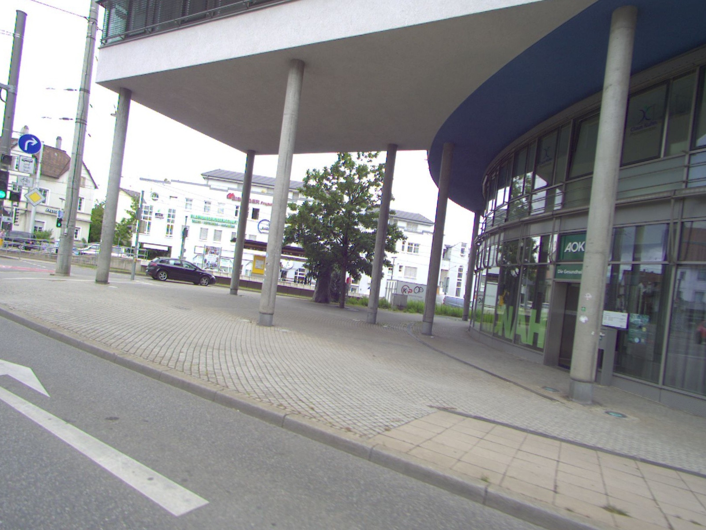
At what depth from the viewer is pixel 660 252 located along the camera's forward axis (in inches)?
446

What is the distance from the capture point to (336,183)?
82.7 feet

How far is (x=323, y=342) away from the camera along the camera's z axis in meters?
10.5

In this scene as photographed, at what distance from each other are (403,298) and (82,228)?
4879cm

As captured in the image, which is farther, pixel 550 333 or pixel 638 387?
pixel 550 333

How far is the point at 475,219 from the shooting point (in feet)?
94.6

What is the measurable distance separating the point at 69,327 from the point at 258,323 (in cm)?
515

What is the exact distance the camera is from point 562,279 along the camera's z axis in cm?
1177

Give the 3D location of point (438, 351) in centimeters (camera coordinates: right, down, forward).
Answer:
(240, 235, 1229)

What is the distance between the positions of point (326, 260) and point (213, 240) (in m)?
33.0

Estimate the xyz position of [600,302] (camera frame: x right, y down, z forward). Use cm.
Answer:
(447, 66, 804)

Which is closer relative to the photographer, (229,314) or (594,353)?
(594,353)

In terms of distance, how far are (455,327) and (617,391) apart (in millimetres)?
11968

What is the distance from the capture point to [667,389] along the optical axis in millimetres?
8820

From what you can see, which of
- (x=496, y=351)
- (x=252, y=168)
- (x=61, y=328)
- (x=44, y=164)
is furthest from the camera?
(x=44, y=164)

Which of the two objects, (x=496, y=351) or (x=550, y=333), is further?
(x=496, y=351)

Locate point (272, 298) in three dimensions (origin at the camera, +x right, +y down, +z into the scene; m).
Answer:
(-2.16, 0.87, 11.52)

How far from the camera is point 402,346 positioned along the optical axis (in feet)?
39.4

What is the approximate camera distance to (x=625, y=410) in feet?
25.9

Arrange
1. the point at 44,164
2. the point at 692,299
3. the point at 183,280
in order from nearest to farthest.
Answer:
the point at 692,299 → the point at 183,280 → the point at 44,164

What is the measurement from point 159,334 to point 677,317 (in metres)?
10.2

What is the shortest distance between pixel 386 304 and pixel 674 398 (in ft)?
73.2

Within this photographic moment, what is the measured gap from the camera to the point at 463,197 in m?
25.5
